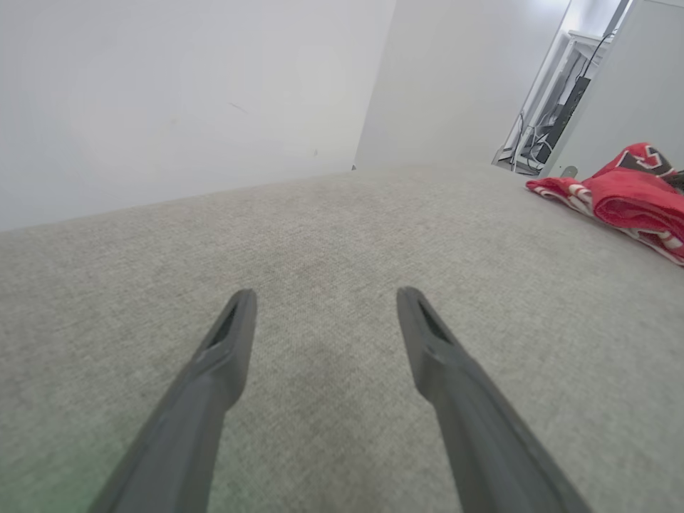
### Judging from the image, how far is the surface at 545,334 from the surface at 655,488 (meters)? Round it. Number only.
0.06

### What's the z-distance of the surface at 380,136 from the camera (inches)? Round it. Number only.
25

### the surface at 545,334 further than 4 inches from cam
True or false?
true

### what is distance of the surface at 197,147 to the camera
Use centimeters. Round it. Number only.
36

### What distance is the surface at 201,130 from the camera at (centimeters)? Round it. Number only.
35

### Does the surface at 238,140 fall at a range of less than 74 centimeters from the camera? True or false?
true

